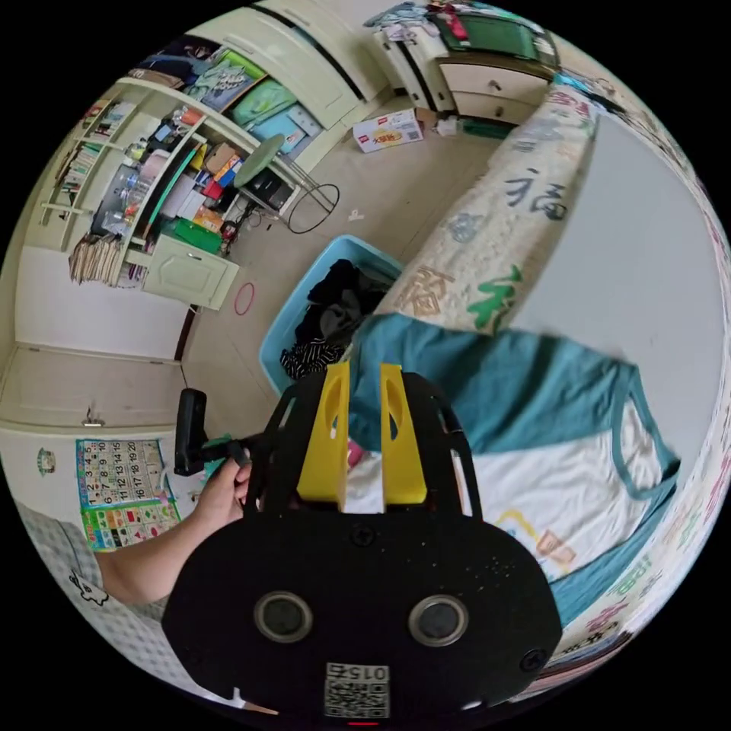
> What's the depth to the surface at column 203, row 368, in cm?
169.6 cm
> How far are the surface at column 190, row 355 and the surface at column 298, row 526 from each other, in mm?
2721 mm
